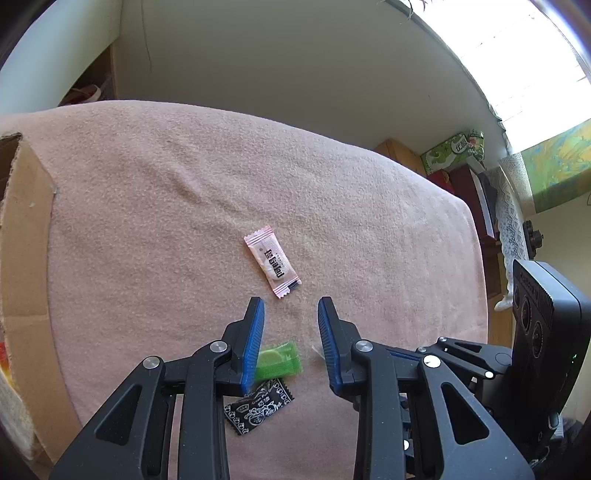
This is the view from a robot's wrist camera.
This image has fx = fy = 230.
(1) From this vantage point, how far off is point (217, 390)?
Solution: Roughly 6.5cm from the viewpoint.
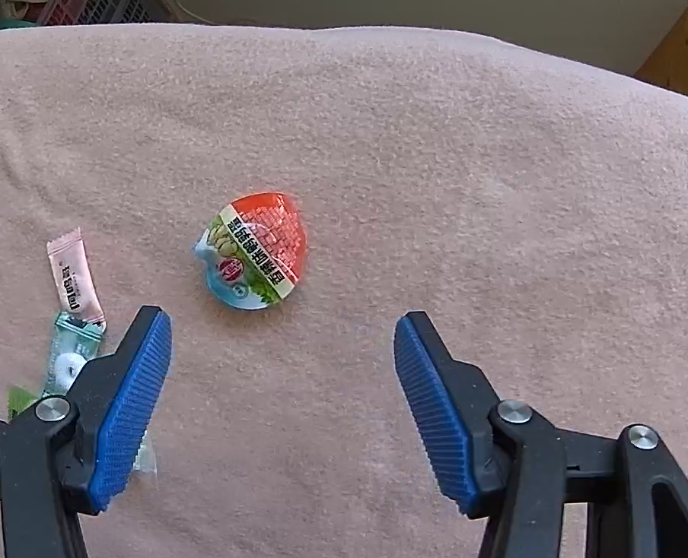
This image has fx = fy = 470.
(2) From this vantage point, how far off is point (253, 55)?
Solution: Roughly 19.1cm from the viewpoint.
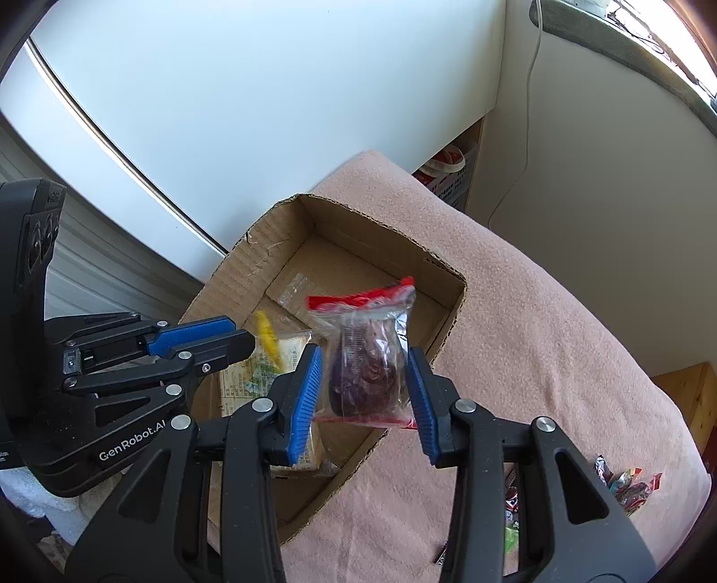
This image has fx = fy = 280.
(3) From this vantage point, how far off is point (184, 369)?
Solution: Roughly 10.0cm from the viewpoint.
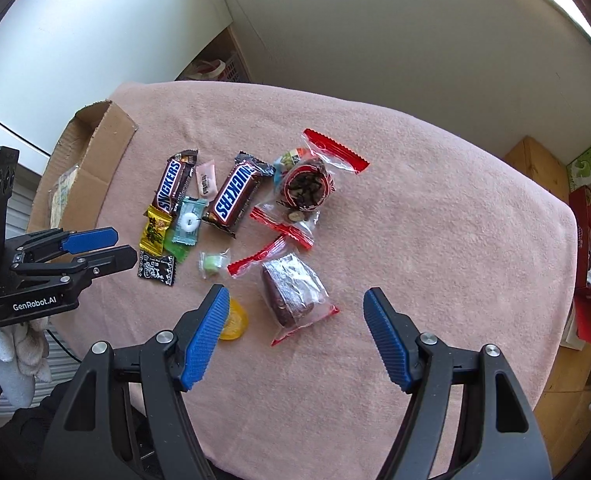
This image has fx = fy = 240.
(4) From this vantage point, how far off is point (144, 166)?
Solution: Roughly 24.3cm from the viewpoint.
